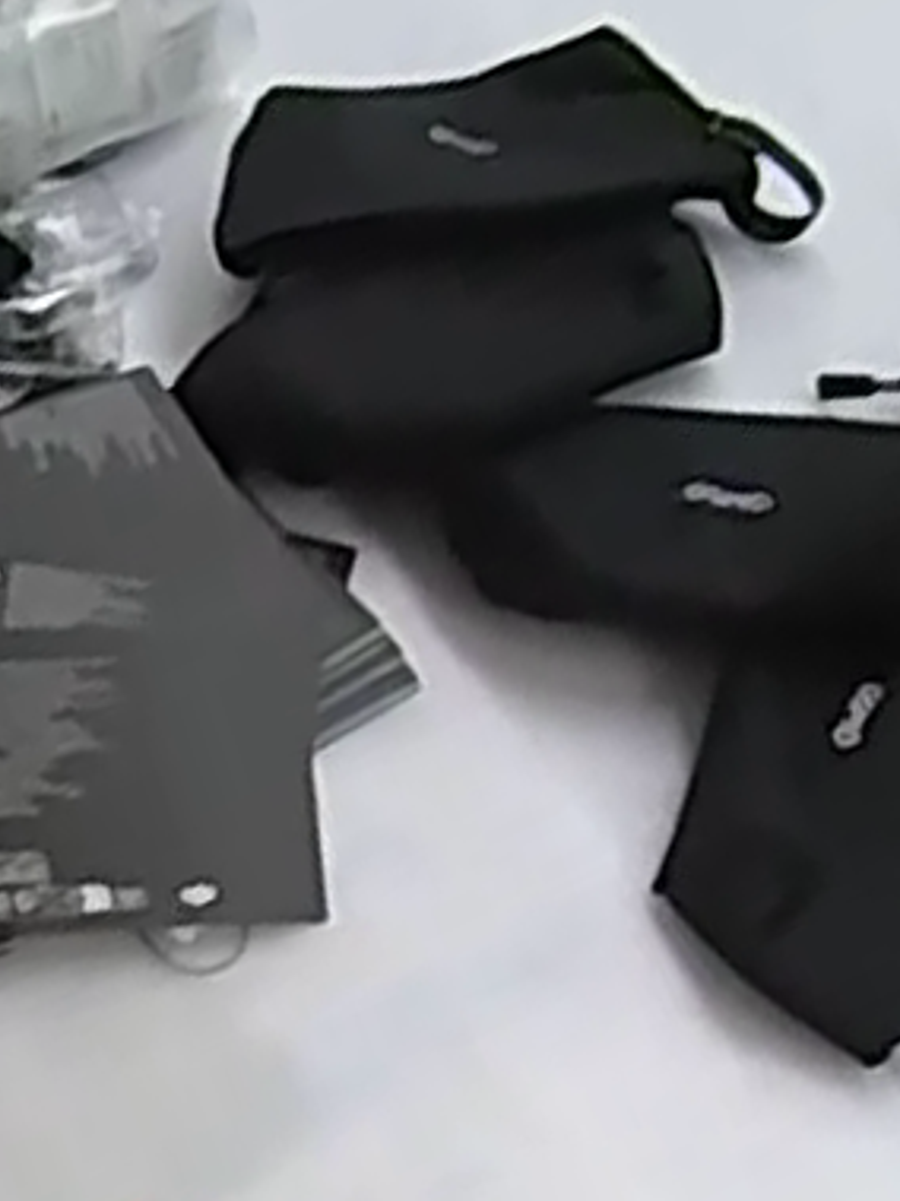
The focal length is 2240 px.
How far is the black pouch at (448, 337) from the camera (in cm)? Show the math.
Edge pixels: (177, 398), (722, 303)
Real size ≈ 18.5 cm
Size in pixels = √((722 − 177)² + (398 − 303)²) = 553 px
Distance = focal length × real size ÷ size in pixels = 2240 × 18.5 ÷ 553 = 74.9 cm
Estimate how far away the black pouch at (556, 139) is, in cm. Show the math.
Edge pixels: (212, 230), (823, 188)
Real size ≈ 21.9 cm
Size in pixels = √((823 − 212)² + (230 − 188)²) = 612 px
Distance = focal length × real size ÷ size in pixels = 2240 × 21.9 ÷ 612 = 80.2 cm
